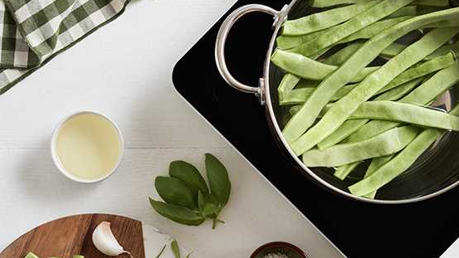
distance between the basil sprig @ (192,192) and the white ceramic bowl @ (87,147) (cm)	11.2
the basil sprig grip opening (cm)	6.9
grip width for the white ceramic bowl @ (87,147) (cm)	6.9
